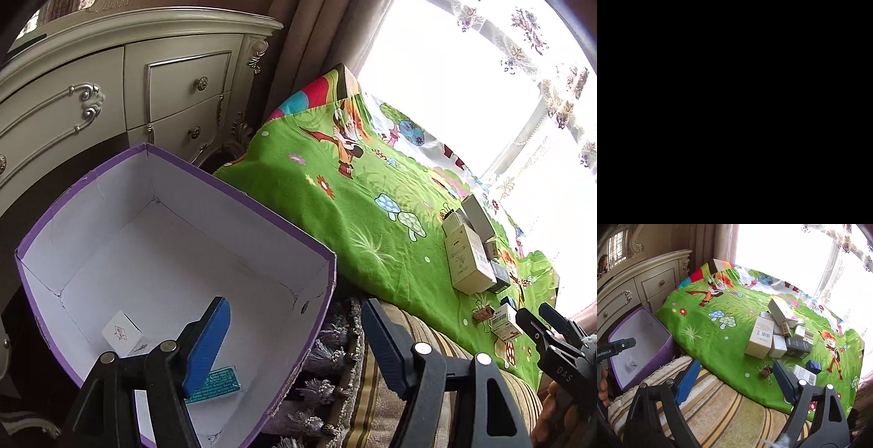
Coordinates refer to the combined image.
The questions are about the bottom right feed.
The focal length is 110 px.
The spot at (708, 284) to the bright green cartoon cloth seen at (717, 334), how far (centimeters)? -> 28.9
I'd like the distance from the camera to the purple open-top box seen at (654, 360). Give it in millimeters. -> 202
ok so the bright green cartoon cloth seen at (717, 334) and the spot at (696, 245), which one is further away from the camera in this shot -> spot at (696, 245)
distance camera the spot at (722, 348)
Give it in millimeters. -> 259
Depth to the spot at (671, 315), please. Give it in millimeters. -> 289
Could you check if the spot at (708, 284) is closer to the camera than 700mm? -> yes
